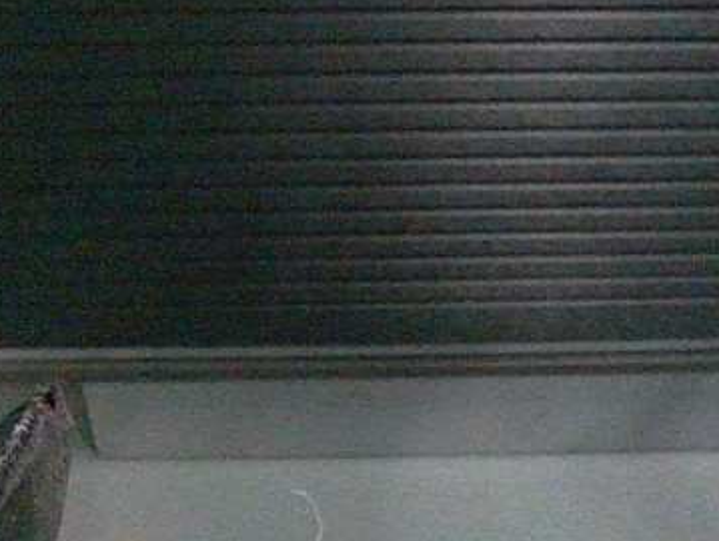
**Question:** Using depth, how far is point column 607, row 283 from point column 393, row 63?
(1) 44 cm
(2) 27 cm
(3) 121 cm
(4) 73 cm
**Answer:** (2) 27 cm

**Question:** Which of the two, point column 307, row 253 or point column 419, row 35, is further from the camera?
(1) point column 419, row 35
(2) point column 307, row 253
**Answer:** (2) point column 307, row 253

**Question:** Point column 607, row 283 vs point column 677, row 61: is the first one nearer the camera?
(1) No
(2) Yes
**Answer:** (1) No

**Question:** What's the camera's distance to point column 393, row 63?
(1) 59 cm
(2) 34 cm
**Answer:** (1) 59 cm

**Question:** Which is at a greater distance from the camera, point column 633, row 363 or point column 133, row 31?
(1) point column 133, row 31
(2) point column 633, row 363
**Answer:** (2) point column 633, row 363

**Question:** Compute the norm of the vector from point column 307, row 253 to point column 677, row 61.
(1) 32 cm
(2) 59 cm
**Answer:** (1) 32 cm

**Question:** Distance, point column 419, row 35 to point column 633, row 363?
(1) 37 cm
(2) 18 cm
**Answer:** (1) 37 cm

